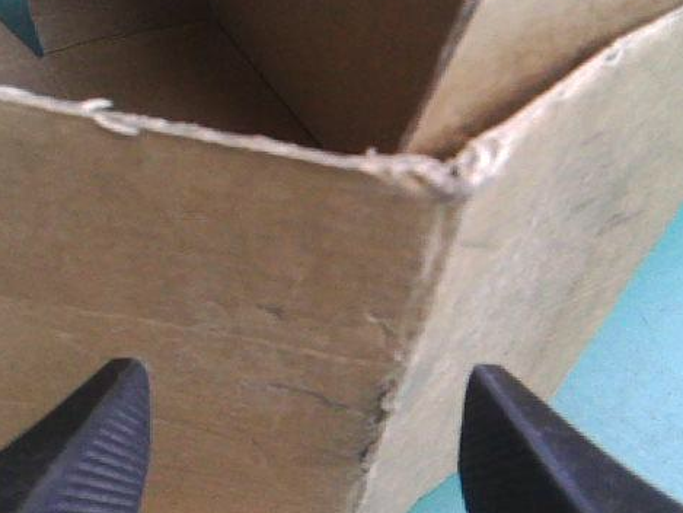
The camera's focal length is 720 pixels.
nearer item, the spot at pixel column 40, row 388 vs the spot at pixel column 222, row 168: The spot at pixel column 222, row 168.
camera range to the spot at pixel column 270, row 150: 0.093 m.
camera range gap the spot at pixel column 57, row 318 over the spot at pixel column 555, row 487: 0.041 m.
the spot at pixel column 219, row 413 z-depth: 0.147 m.
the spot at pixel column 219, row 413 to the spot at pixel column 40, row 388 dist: 0.038 m.
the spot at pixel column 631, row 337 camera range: 0.302 m.
